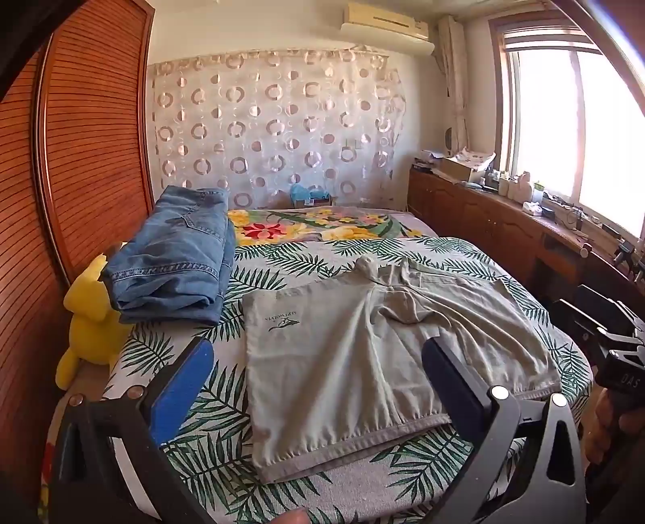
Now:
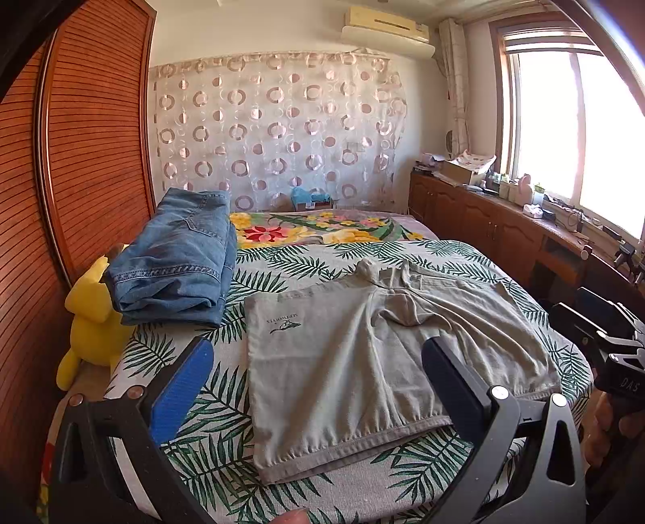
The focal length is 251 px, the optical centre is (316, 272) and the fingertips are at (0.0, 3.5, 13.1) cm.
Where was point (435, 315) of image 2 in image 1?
[435, 312]
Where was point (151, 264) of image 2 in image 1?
[149, 262]
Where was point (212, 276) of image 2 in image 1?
[210, 274]
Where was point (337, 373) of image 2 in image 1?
[336, 371]
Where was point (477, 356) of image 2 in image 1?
[476, 354]
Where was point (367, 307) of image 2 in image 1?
[366, 305]
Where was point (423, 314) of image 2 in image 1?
[422, 311]
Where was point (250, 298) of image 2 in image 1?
[249, 295]
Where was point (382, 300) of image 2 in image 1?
[381, 298]
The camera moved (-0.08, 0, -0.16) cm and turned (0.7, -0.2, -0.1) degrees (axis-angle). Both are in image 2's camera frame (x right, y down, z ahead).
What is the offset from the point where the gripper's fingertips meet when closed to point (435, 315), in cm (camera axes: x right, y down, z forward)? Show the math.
Same point in image 1: (435, 312)
Lens distortion: small
Without the rotation = (435, 312) rotated by (-0.7, 0.2, 0.1) degrees = (436, 315)
Parallax in x = 436 - 435 = 1 px, too small to triangulate
Depth by eye: about 29.9 cm
Right of the camera: about 15.6 cm
Down from the camera: about 5.6 cm
Offset = (right, down, depth) - fingertips = (15.6, 5.6, 29.9) - (0.0, 3.5, 13.1) = (15.6, 2.1, 16.8) cm
If I closed now, would that point be between the fingertips? no
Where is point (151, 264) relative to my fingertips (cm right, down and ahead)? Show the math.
Same point in image 1: (149, 262)
Lens distortion: too large to triangulate
Depth by eye: about 26.2 cm
Right of the camera: about -20.5 cm
Down from the camera: about -1.0 cm
Offset = (right, down, depth) - fingertips = (-20.5, -1.0, 26.2) - (0.0, 3.5, 13.1) = (-20.5, -4.5, 13.1) cm
If I closed now, would that point be between the fingertips? no
